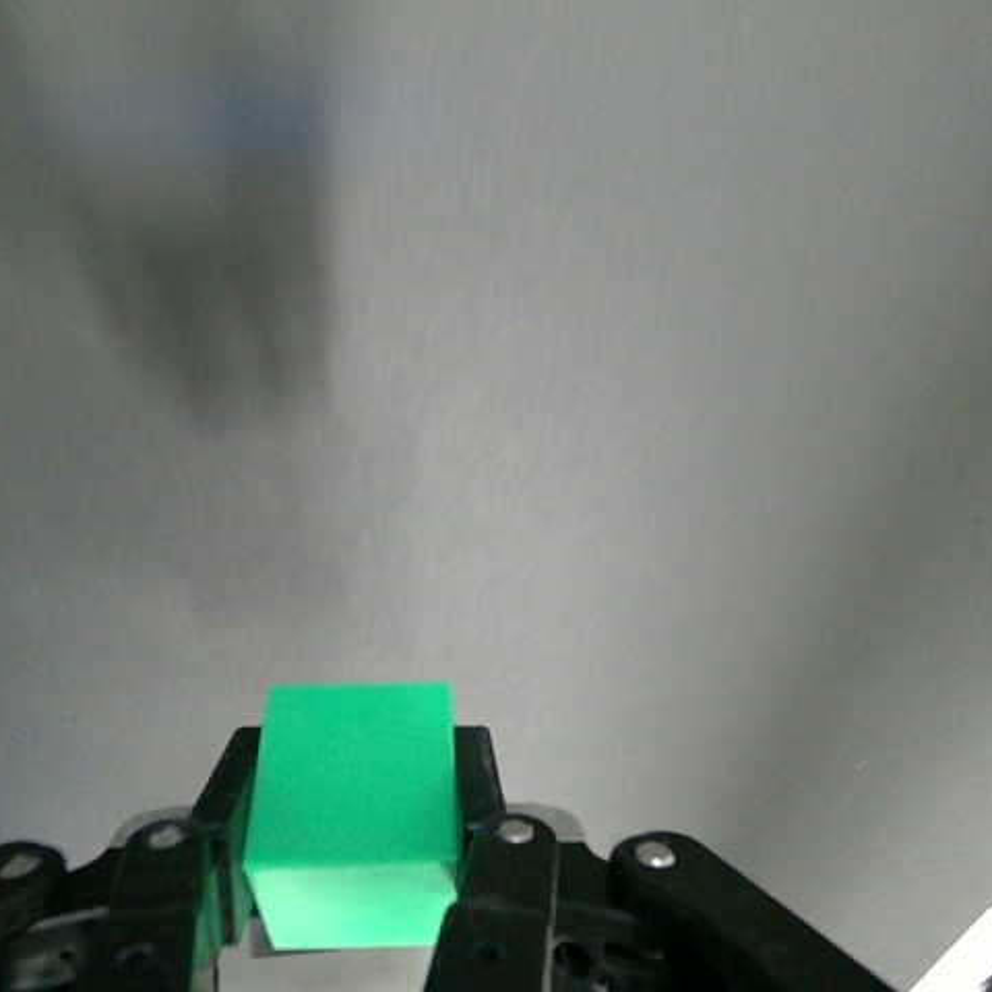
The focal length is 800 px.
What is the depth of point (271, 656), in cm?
25.6
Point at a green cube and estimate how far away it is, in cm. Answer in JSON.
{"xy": [350, 858], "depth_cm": 12.3}
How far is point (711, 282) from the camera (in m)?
0.19
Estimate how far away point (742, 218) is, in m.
0.18
